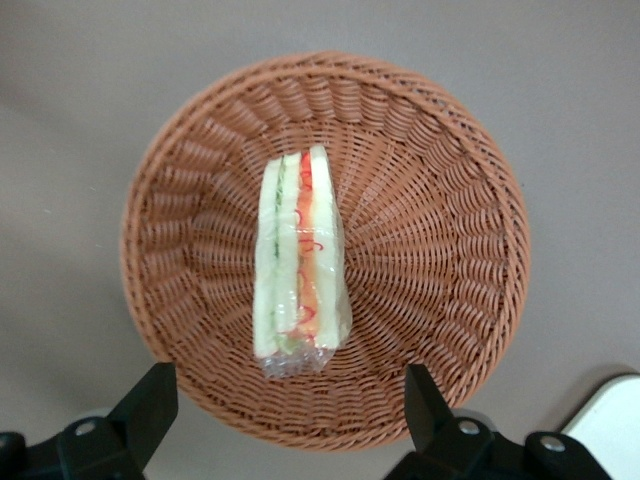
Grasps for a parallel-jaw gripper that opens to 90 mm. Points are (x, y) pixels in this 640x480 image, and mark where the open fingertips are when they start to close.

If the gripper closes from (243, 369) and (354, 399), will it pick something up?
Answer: No

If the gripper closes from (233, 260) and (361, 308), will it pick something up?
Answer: No

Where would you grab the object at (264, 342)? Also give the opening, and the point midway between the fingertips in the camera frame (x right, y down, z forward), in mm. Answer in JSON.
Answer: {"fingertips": [[233, 299], [363, 268]], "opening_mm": 81, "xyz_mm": [-15, 23, 231]}

